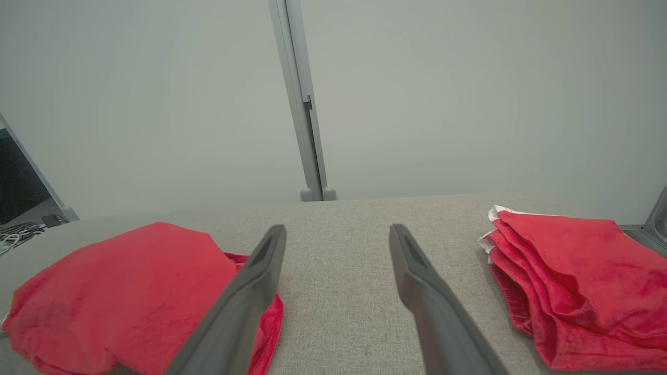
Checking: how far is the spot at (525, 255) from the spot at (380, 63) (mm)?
Somewhere around 534 millimetres.
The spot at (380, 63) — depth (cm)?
59.4 centimetres, roughly.
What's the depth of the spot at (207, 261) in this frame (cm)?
The depth is 25.7 centimetres.
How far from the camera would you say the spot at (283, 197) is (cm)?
Looks like 82.7 centimetres.
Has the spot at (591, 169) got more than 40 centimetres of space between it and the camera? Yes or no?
yes
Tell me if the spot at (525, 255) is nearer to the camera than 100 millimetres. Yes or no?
no
